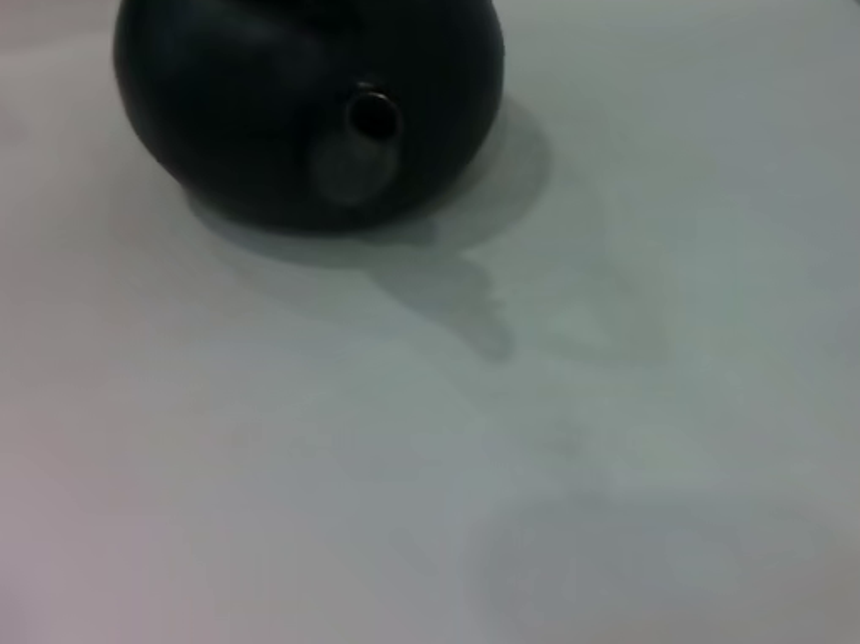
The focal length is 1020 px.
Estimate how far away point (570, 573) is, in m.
0.27
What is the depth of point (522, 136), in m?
0.41
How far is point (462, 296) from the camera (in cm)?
34.2
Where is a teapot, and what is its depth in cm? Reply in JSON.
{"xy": [304, 61], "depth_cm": 29.8}
